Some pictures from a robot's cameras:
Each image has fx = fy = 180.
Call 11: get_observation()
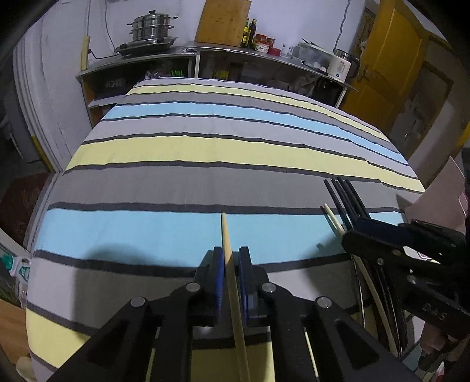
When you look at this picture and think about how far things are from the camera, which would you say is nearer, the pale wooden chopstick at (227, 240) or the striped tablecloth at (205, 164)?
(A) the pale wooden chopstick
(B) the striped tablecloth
(A) the pale wooden chopstick
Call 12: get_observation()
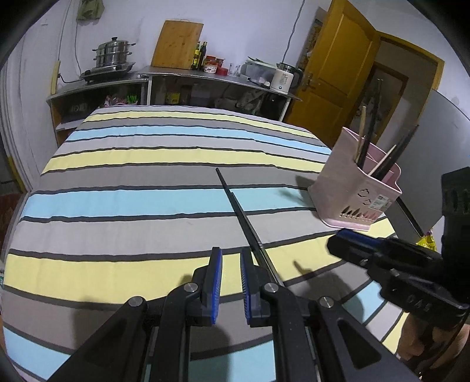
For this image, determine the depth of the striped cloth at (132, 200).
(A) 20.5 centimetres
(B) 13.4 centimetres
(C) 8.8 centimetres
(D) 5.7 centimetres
(A) 20.5 centimetres
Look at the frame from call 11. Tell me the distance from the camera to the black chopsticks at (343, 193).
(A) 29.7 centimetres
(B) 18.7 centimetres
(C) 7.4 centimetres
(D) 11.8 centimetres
(B) 18.7 centimetres
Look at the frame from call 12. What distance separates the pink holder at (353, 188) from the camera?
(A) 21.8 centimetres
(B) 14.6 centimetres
(A) 21.8 centimetres
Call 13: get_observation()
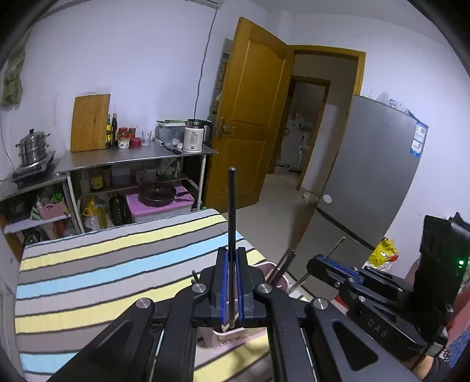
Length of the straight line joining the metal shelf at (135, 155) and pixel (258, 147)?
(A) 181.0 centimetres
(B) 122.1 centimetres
(B) 122.1 centimetres
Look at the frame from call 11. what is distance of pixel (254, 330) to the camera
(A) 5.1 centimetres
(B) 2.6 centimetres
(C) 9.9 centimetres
(C) 9.9 centimetres
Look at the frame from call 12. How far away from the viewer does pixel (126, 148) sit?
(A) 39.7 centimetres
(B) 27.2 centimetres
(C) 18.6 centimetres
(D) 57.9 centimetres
(B) 27.2 centimetres
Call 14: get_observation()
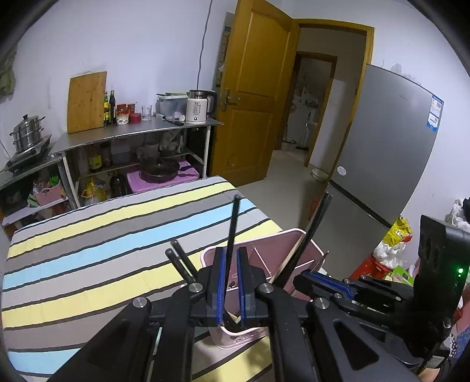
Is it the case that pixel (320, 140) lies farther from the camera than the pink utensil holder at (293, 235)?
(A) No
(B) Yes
(B) Yes
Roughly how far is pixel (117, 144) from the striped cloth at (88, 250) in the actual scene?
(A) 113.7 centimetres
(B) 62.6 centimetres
(A) 113.7 centimetres
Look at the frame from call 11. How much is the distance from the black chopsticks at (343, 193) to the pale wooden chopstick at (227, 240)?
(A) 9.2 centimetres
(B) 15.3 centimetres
(B) 15.3 centimetres
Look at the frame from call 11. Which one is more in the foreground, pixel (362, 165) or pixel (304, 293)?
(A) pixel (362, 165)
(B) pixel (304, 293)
(B) pixel (304, 293)
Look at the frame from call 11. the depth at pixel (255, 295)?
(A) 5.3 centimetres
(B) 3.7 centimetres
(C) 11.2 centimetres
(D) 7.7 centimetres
(D) 7.7 centimetres
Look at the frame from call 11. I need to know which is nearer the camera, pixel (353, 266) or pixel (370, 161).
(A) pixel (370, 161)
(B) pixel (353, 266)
(B) pixel (353, 266)
